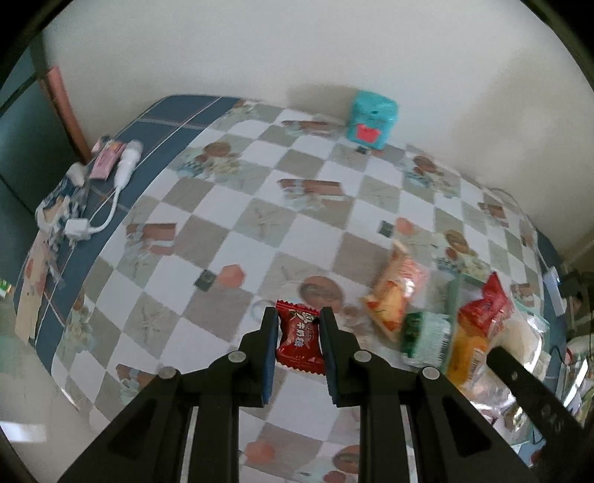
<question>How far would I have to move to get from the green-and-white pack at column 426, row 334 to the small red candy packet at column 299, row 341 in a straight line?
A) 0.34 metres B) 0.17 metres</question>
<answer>B)</answer>
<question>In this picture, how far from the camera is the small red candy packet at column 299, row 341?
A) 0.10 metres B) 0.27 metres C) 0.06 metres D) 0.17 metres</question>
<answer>A)</answer>
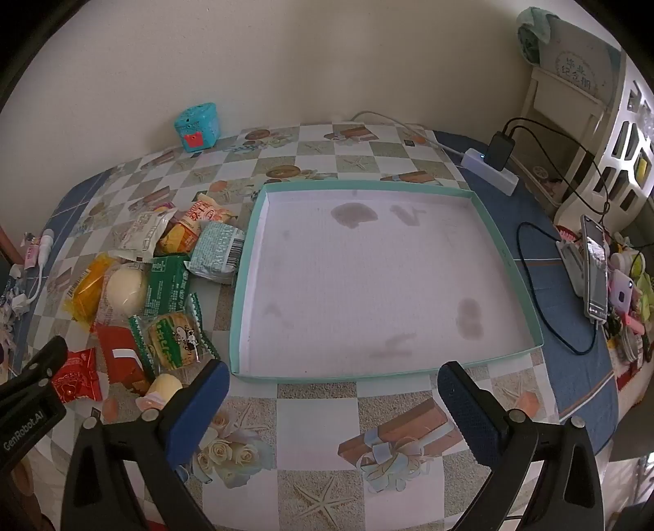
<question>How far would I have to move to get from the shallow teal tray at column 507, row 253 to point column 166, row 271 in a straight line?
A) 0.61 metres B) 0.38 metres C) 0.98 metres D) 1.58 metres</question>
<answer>B)</answer>
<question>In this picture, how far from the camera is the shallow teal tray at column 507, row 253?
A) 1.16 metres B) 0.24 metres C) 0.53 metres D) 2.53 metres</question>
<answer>B)</answer>
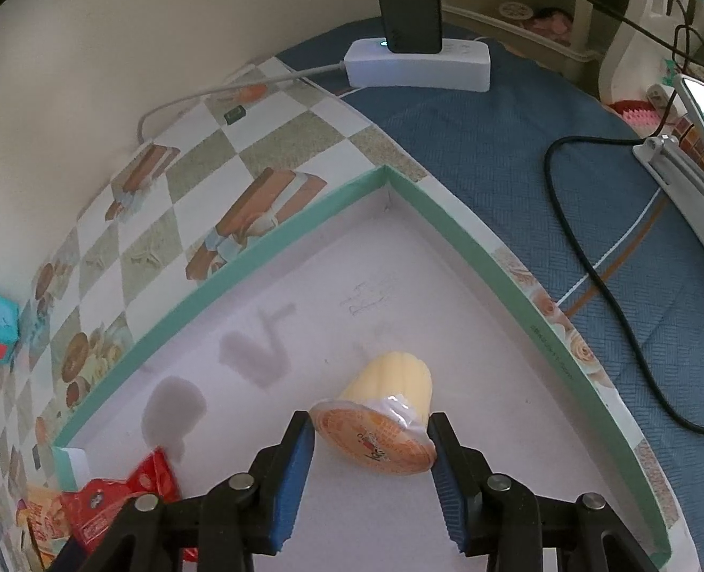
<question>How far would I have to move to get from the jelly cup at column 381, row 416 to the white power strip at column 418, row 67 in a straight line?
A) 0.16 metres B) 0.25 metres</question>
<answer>B)</answer>
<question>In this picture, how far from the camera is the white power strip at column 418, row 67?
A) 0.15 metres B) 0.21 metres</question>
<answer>B)</answer>
